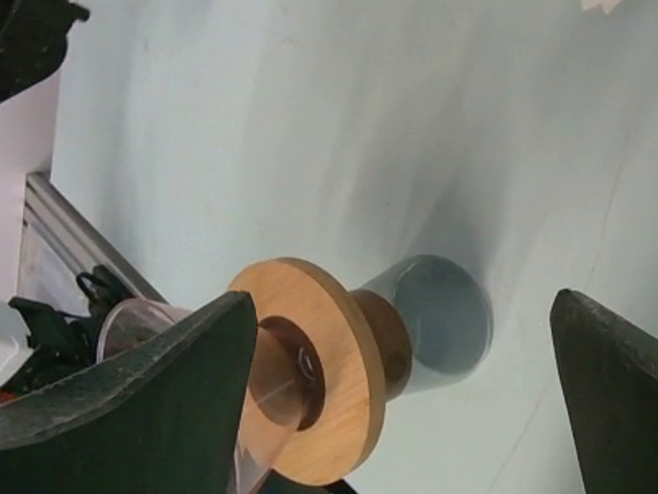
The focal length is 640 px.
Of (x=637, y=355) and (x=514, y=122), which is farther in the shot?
(x=514, y=122)

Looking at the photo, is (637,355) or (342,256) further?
(342,256)

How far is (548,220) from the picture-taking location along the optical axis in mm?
374

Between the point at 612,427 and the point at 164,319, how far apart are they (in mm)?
211

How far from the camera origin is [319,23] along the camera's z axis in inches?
19.18

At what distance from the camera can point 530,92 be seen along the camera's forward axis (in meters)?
0.370

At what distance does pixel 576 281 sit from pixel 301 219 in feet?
0.788

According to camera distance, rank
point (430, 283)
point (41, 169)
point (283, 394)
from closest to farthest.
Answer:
1. point (283, 394)
2. point (430, 283)
3. point (41, 169)

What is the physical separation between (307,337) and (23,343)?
1.295ft

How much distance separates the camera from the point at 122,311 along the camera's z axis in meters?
0.308

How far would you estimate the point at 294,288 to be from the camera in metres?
0.330

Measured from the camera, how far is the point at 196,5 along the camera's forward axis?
59.2 cm

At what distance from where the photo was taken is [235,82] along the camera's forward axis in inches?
22.34

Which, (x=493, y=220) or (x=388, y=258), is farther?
(x=388, y=258)

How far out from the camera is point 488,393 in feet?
1.397

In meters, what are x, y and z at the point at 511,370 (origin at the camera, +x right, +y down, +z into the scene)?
(0.119, 0.080, 0.410)

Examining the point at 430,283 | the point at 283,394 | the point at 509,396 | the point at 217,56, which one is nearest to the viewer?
the point at 283,394

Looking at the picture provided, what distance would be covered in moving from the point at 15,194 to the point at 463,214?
2.359 ft

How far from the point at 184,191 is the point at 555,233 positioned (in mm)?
393

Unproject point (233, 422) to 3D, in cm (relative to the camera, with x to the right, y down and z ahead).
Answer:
(-1.9, 3.6, 13.8)

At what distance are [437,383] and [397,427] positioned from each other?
5.9cm

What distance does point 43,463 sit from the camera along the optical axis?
0.225 feet

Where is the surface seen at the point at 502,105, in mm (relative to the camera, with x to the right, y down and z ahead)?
(108, -87, 385)
